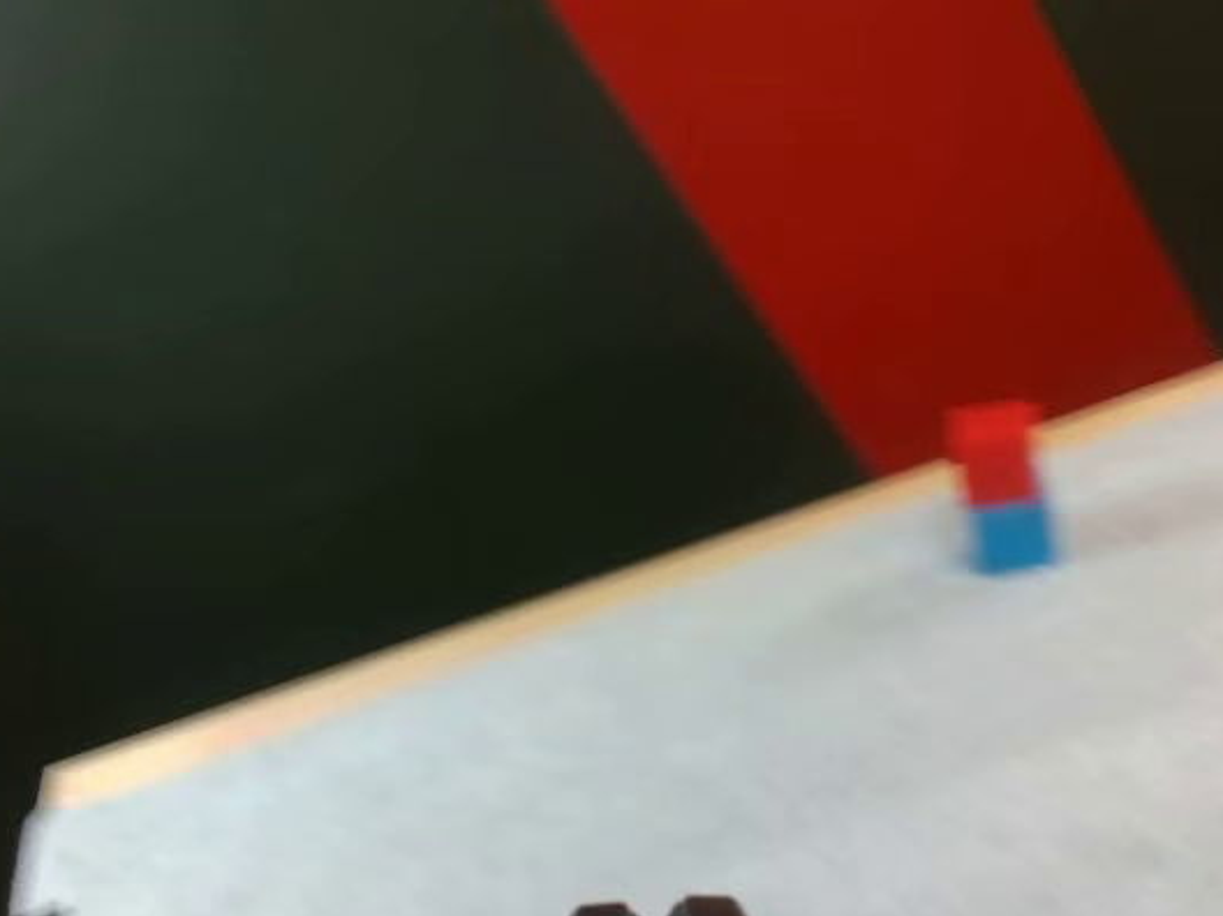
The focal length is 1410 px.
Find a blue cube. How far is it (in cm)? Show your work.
Location: (1011, 533)
Edges: (975, 542), (1050, 530)
Span in pixels = sqrt((1050 - 975)^2 + (542 - 530)^2) = 76 px
Actual span ≈ 3.6 cm
Distance from the camera = focal length * actual span / span in pixels = 1410 * 3.6 / 76 = 66.8 cm
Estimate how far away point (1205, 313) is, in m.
1.162
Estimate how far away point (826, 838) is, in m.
0.581
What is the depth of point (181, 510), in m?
1.019
